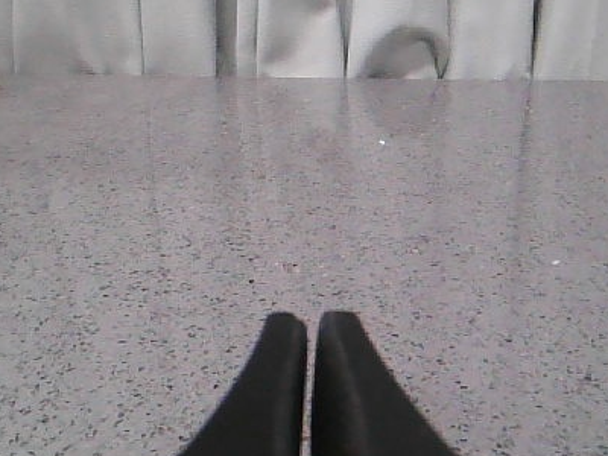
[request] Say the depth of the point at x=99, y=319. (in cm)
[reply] 31.3 cm.
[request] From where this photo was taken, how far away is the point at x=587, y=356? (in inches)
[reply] 11.4 in.
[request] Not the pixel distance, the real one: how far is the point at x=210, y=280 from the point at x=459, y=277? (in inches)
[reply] 4.5 in.
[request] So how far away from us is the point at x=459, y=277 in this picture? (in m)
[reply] 0.349 m.
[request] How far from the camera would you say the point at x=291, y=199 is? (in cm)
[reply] 43.6 cm.
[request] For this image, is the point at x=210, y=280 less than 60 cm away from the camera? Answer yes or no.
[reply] Yes.
